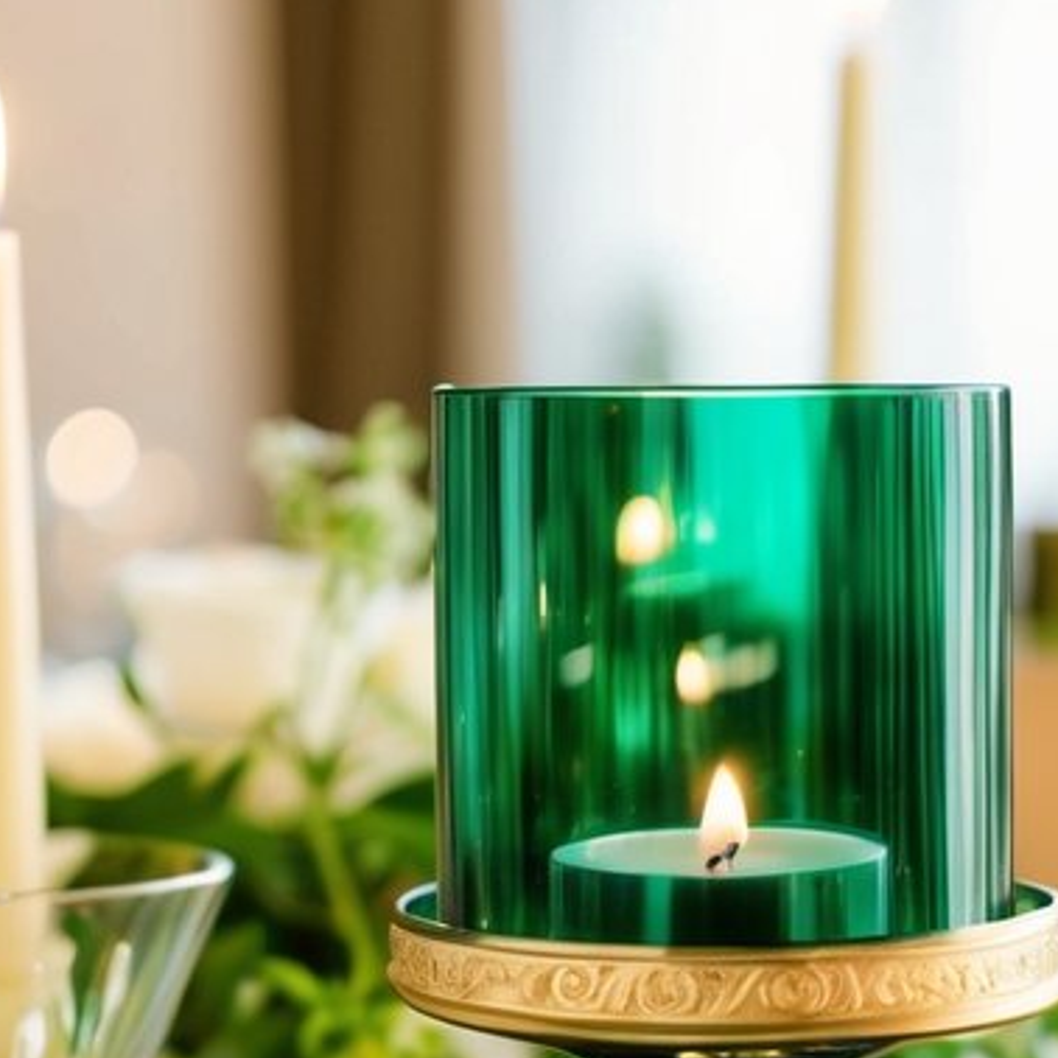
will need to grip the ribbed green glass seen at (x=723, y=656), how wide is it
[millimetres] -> About 102 millimetres, judging by the image.
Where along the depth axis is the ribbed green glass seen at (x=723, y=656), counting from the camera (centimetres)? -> The depth is 113.5 centimetres.
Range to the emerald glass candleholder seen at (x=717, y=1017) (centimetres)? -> 111.6 centimetres or so.
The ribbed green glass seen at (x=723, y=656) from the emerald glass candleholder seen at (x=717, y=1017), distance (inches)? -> About 2.7 inches, straight-line.
